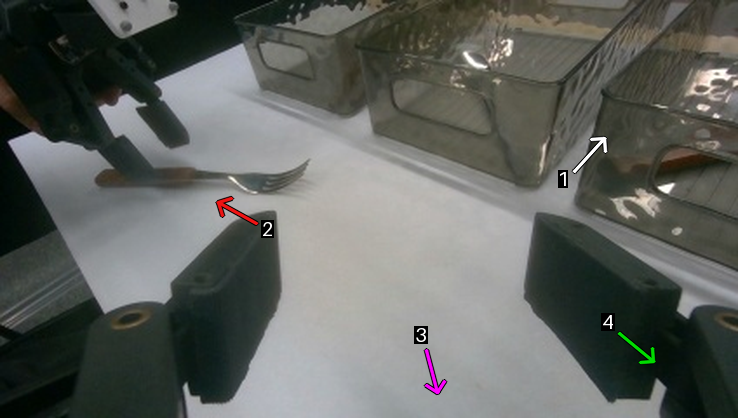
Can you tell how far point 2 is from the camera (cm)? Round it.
29
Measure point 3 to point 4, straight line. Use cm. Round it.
12
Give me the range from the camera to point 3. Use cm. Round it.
17
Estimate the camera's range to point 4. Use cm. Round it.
7
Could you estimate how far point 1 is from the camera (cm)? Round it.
20
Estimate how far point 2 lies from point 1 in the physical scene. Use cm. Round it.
26
